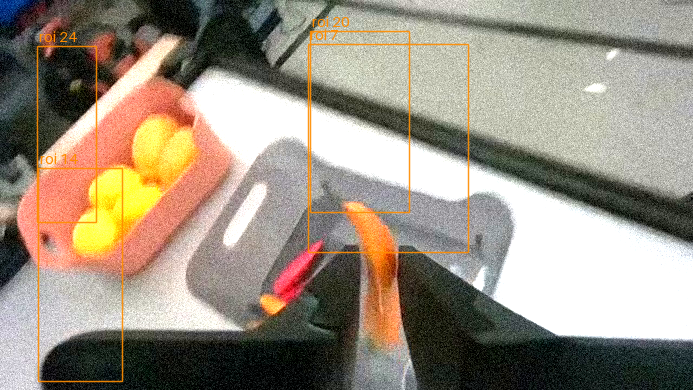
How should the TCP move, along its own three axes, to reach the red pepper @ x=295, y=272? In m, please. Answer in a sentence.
Reaching the red pepper @ x=295, y=272 means the fingers travel 0.055 m to the left, 0.110 m down and 0.162 m forward.
